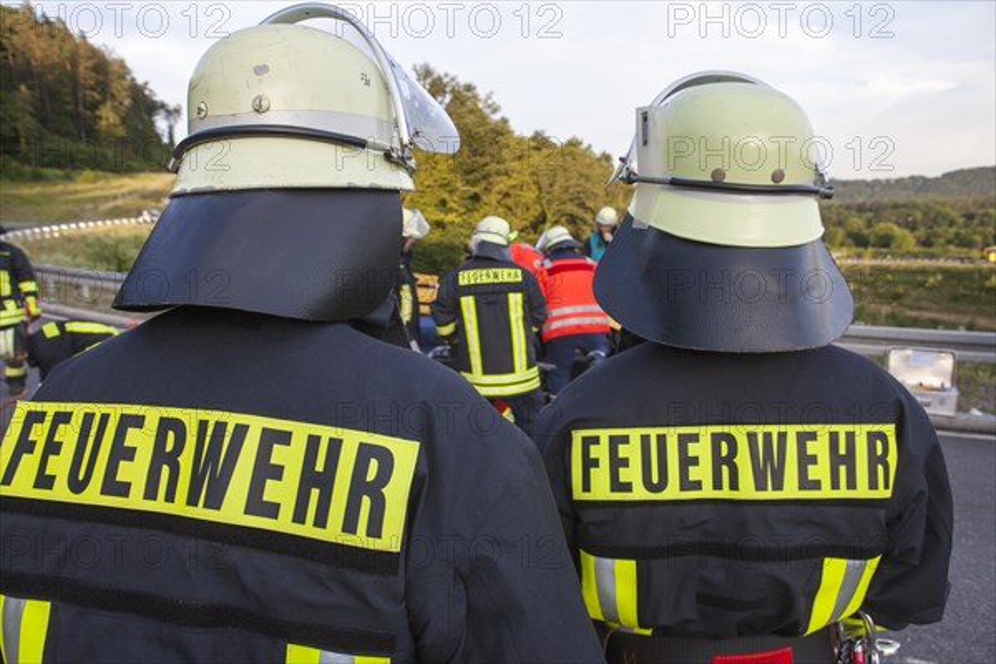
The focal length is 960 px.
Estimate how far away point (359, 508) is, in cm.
150.8
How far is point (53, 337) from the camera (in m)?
4.06
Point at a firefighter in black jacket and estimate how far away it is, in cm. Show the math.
Pixel: (495, 321)
Opposite edges: (477, 224), (523, 430)
Span in the image = √((523 - 477)² + (430 - 224)²) = 211 px
Physical span ≈ 96.6 cm
Distance from the camera = focal length · physical span / span in the image = 960 · 96.6 / 211 = 439.5 cm
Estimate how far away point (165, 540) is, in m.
1.53
